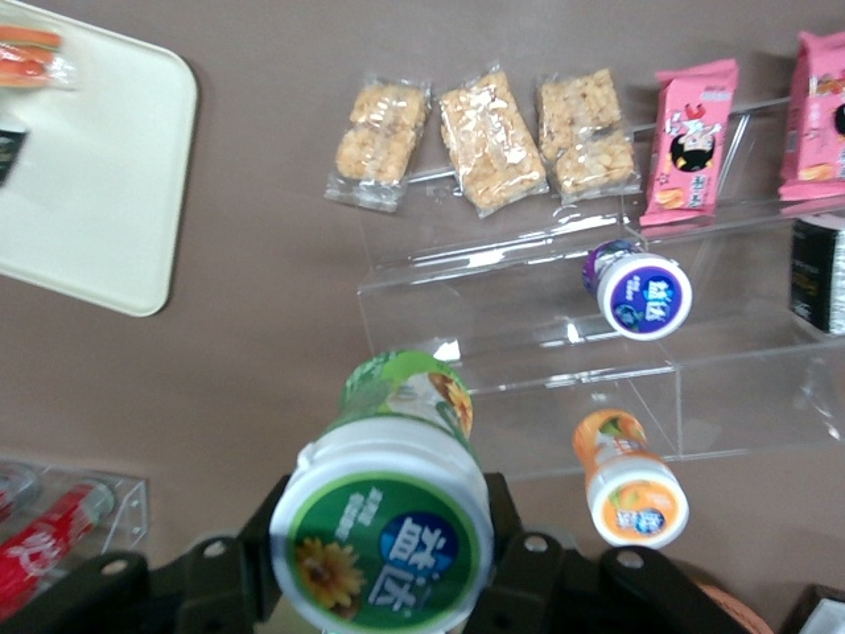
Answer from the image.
Measured side to side, is the orange bottle larger than 3cm? (Y/N)
=> Y
What is the distance between the camera and the orange bottle in cm?
=> 29.3
What size is the orange bottle along its longest edge in cm?
=> 9.5
Give the 3D distance separating the orange bottle @ x=631, y=482 and the green gum @ x=383, y=527. Measure in cm.
=> 22.1
